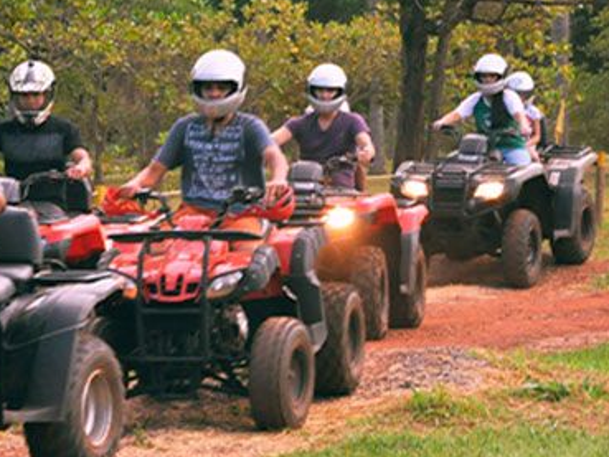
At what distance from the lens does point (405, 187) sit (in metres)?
21.6

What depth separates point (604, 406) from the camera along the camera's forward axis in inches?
498

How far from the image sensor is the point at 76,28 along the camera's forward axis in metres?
31.7

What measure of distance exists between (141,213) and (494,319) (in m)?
5.32

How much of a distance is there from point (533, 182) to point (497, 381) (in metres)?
9.66

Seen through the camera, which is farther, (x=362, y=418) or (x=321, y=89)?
(x=321, y=89)

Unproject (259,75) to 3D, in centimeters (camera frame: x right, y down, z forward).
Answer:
(-83, -285, 3945)

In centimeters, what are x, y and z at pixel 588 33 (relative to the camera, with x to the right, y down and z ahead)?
(907, -623, 6847)

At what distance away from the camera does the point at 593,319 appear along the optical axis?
19.1 m

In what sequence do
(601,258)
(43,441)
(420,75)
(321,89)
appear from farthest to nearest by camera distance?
(420,75), (601,258), (321,89), (43,441)

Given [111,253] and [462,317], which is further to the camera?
[462,317]

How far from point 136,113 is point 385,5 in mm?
13126

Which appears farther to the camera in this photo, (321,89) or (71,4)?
(71,4)

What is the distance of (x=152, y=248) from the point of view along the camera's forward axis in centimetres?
1261

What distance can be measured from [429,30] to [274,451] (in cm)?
2170

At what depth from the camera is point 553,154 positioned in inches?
955

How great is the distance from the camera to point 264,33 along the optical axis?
41.6 m

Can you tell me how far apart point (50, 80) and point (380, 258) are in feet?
9.52

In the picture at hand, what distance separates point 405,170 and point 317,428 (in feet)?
32.2

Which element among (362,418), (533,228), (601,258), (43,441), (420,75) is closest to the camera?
(43,441)

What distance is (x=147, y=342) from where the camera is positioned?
481 inches

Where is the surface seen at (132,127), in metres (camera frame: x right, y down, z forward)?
(-3.77, -2.22, 46.68)

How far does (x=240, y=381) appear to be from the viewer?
1258cm
